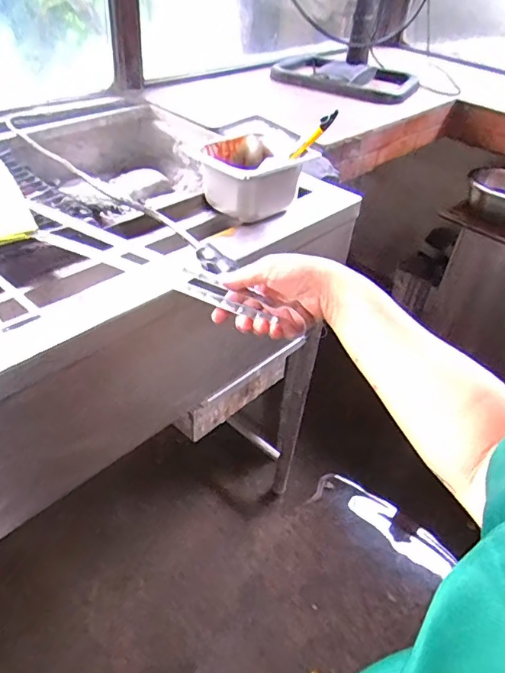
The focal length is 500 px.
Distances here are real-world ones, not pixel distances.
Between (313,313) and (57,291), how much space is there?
404 mm

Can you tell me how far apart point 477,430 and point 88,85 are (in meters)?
1.72

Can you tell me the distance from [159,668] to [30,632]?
13.85 inches

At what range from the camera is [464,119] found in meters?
1.66

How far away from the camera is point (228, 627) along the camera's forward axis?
4.441ft

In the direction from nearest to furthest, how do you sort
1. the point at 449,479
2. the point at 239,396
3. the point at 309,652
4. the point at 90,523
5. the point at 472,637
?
the point at 472,637
the point at 449,479
the point at 239,396
the point at 309,652
the point at 90,523

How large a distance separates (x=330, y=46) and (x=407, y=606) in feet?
6.20

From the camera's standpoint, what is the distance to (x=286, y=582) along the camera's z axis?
4.961ft

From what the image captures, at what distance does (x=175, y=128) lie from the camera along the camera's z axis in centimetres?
122.8

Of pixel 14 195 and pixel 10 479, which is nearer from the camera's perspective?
pixel 10 479

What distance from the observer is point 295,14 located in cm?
188.8

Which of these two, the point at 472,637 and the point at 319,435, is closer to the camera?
the point at 472,637

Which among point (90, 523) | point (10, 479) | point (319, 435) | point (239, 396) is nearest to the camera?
point (10, 479)

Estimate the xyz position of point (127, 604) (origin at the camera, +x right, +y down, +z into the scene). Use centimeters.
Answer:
(-34.6, 73.8, 137.9)

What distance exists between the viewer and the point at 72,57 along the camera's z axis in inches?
63.63

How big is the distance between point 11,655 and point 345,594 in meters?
0.90

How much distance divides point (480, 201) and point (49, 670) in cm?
178.3

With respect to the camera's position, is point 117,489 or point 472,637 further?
point 117,489

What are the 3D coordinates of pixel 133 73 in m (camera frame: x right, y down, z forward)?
(-0.344, -0.762, 1.451)

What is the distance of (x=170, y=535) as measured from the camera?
5.082ft

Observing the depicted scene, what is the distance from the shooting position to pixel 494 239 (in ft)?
5.17

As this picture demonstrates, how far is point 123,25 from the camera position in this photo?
1.37m

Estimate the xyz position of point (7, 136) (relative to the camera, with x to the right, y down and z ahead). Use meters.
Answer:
(-0.502, -0.410, 1.025)
